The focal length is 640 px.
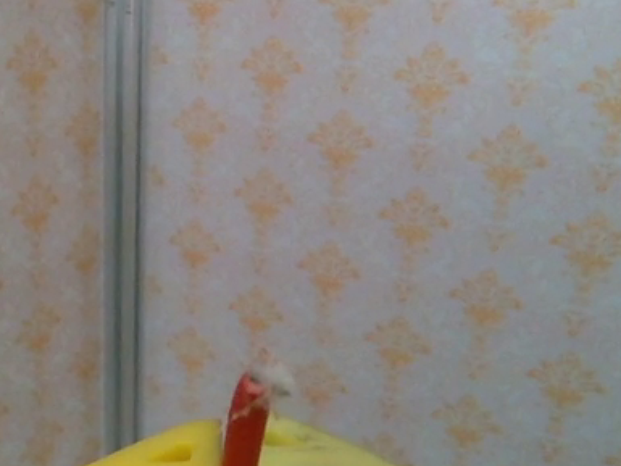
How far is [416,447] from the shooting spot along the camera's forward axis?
632 millimetres

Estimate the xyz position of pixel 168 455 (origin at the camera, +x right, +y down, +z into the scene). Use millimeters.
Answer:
(-17, 27, 76)

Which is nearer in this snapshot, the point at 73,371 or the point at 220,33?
the point at 220,33

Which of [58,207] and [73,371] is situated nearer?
[58,207]

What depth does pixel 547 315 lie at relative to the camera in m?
0.563

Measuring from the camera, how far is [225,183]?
62.6cm

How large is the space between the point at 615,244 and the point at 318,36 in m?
0.297

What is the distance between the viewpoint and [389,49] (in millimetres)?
548

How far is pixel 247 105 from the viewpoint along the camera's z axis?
59.9 centimetres

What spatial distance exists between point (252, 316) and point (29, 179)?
259 mm

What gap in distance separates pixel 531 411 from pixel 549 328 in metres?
0.080

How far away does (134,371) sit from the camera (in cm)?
69.5

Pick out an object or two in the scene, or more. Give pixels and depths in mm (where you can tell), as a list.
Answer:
- patterned wall [497, 142]: 542 mm
- upright metal post [125, 126]: 610 mm
- thin red wire [242, 424]

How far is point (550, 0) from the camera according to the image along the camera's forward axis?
504mm

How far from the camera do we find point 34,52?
50.5 cm

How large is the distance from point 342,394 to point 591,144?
32.0 cm

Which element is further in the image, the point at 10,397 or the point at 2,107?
the point at 10,397

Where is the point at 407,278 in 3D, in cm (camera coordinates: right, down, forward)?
(8.6, 4.1, 59.3)
